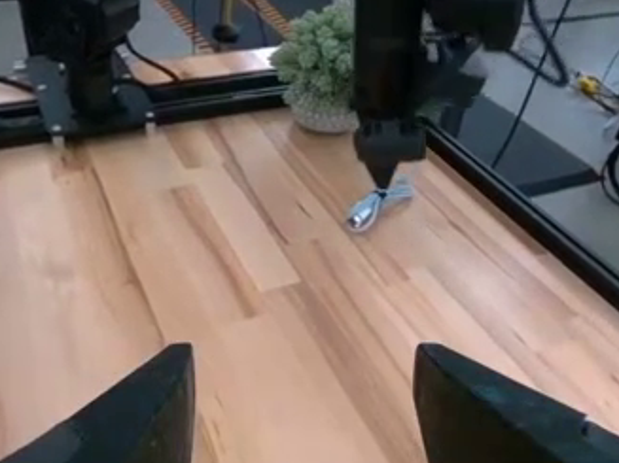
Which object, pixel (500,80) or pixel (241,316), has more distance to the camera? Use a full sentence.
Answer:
In this photo, of pixel (500,80) and pixel (241,316), the more distant one is pixel (500,80).
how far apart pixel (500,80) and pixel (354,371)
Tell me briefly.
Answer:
Straight-line distance, pixel (500,80) to pixel (354,371): 2869 millimeters.
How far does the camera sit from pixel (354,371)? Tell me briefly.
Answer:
By my estimate, pixel (354,371) is 480 millimeters from the camera.
